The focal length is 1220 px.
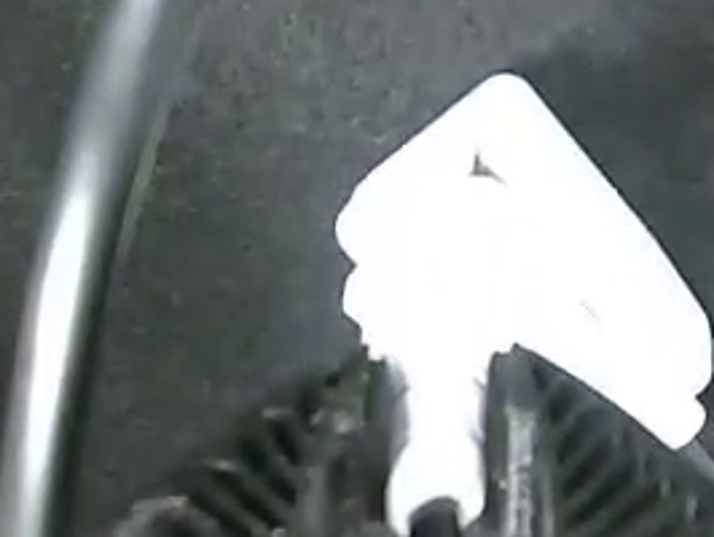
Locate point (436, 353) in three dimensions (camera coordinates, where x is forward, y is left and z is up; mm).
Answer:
(135, -9, -9)

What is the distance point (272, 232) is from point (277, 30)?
3.0 centimetres

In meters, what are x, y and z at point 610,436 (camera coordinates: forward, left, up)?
(0.114, -0.024, -0.016)

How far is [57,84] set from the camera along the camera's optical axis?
17.6cm

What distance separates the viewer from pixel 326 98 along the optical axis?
0.558ft

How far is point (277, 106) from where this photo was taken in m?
0.172

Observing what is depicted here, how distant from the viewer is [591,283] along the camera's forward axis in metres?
0.155

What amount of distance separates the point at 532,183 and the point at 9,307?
0.085 metres

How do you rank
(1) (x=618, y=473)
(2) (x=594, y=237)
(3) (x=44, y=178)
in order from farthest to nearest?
(3) (x=44, y=178) > (2) (x=594, y=237) > (1) (x=618, y=473)

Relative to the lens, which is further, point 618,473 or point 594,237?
point 594,237

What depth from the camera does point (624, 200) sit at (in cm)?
16.6

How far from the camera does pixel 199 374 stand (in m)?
0.194

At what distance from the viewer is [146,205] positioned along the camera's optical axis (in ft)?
0.599

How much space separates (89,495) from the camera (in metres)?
0.208

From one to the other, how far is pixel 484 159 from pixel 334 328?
4.3 cm

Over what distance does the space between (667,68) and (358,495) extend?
0.246ft

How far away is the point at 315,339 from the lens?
0.617 ft

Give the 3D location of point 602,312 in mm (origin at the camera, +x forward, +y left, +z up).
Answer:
(156, -32, -6)

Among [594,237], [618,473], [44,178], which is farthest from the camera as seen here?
[44,178]

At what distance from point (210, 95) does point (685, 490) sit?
94 millimetres

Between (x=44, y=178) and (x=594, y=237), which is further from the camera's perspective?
(x=44, y=178)

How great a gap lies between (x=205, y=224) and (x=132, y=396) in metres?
0.033
